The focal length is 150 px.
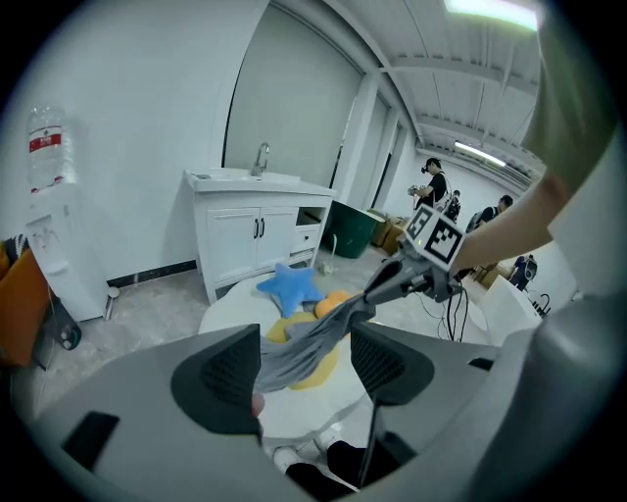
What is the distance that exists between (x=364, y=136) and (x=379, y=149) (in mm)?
799

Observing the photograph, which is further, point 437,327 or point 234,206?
point 437,327

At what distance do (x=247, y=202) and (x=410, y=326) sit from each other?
151.8 cm

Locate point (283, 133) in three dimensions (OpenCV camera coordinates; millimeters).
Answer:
(-238, -1061, 1121)

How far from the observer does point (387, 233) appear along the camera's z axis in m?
2.300

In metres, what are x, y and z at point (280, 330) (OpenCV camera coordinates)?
(-0.136, 0.370, 0.630)

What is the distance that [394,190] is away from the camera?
3104 millimetres

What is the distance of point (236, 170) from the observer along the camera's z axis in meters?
0.936

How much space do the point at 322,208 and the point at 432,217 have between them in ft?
3.476

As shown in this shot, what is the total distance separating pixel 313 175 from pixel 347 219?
0.656 meters

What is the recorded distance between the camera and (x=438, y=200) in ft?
4.692

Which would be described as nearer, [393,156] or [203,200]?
[203,200]

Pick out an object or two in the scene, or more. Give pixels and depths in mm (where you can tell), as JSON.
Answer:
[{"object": "shorts", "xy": [314, 343]}, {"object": "white sink cabinet", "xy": [256, 230], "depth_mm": 830}]

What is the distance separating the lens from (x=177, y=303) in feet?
2.564

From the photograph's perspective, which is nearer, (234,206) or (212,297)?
(234,206)

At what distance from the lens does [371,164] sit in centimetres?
229.8

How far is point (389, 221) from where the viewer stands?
7.198ft

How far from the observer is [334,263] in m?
1.687
